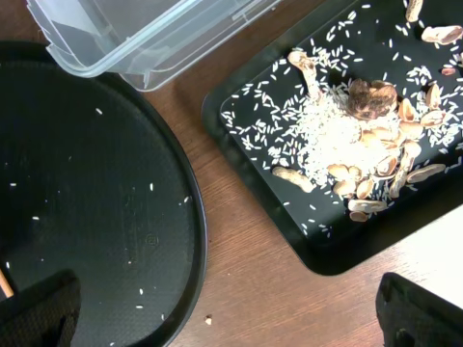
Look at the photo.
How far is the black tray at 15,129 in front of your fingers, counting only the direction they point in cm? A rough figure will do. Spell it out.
Twenty-three centimetres
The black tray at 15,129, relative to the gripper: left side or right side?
Left
